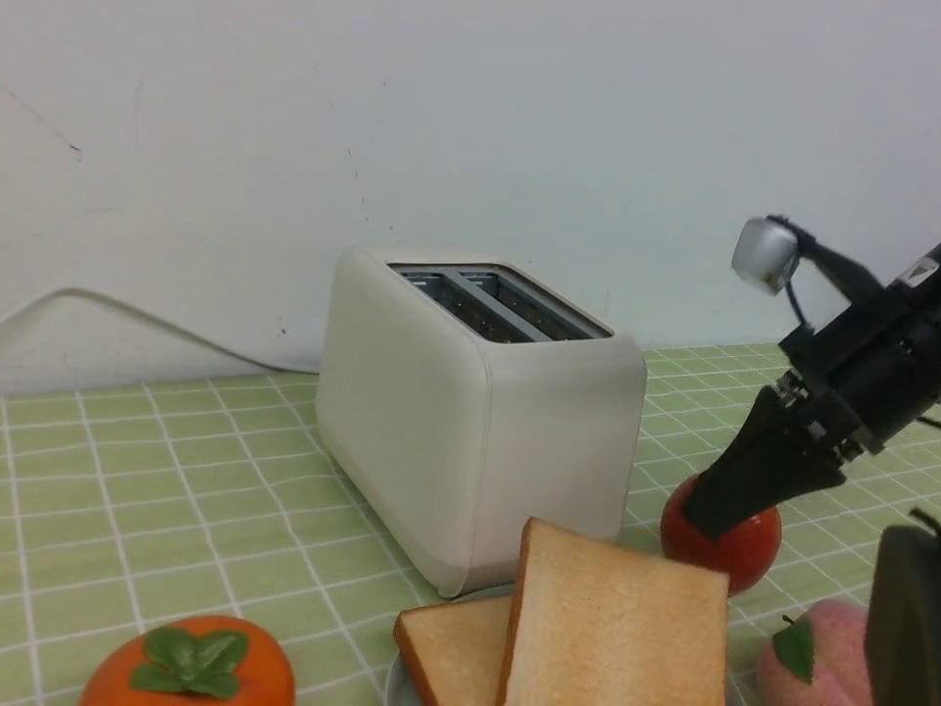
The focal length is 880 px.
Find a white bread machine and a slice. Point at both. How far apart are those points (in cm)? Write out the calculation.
White bread machine: at (480, 385), depth ≈ 46.8 cm
Slice: at (619, 611), depth ≈ 44.3 cm
Gap in the image plane ≈ 13.4 cm
Depth gap = 46.8 - 44.3 = 2.5 cm
Straight-line distance = √(gap in the image plane² + depth gap²) = √(13.4² + 2.5²) = 13.6 cm
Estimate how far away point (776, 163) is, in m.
1.007
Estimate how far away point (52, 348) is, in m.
0.666
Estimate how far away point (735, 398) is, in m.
0.956
